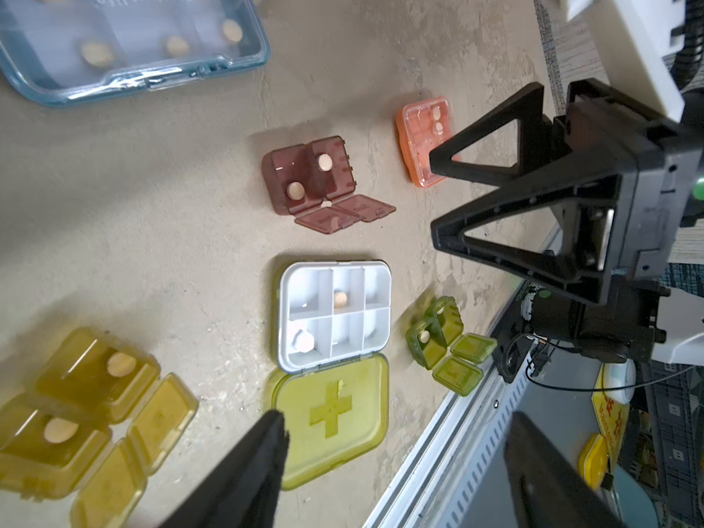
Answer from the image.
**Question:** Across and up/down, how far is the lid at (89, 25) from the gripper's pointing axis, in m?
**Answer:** Left 0.143 m and up 0.102 m.

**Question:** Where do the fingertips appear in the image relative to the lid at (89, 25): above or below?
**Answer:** Below.

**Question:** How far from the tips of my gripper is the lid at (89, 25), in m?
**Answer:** About 0.211 m.

